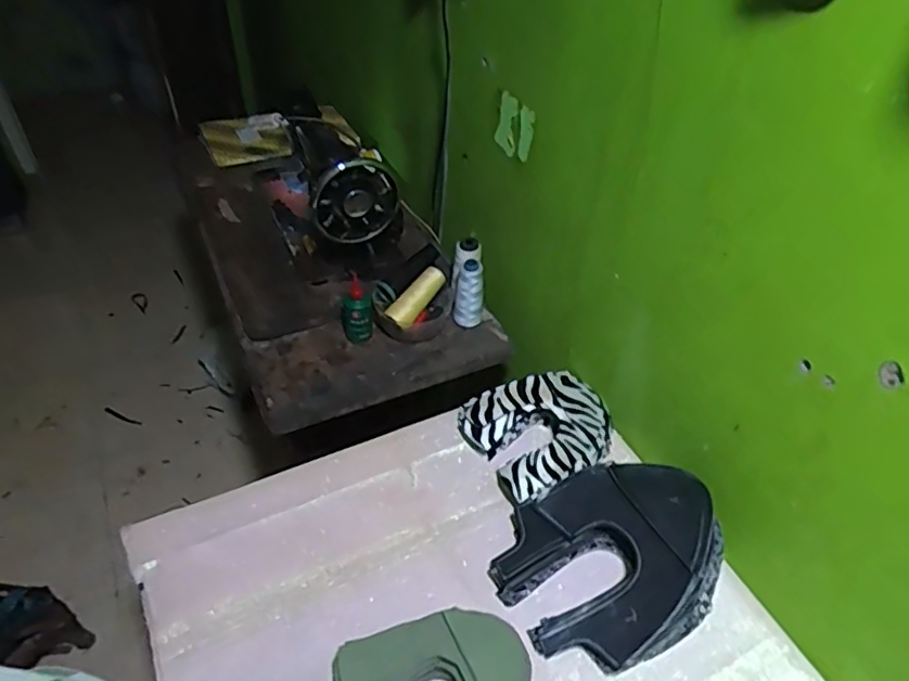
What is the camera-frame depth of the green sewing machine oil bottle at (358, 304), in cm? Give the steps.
Edge pixels: (353, 273), (357, 343)
Real size parallel to the image plane ≈ 10.6 cm
Size in pixels = sqrt((357 - 353)^2 + (343 - 273)^2) = 70 px
Focal length ≈ 650 px
Depth = focal length * real size / size in pixels = 650 * 10.6 / 70 = 98.4 cm
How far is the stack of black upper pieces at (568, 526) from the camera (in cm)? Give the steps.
Edge pixels: (488, 567), (721, 567)
Real size parallel to the image plane ≈ 25.2 cm
Size in pixels = 721 - 488 = 233 px
Depth = focal length * real size / size in pixels = 650 * 25.2 / 233 = 70.3 cm
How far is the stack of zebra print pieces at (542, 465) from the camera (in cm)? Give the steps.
Edge pixels: (486, 460), (598, 395)
Real size parallel to the image plane ≈ 16.7 cm
Size in pixels = sqrt((598 - 486)^2 + (460 - 395)^2) = 129 px
Depth = focal length * real size / size in pixels = 650 * 16.7 / 129 = 84.1 cm
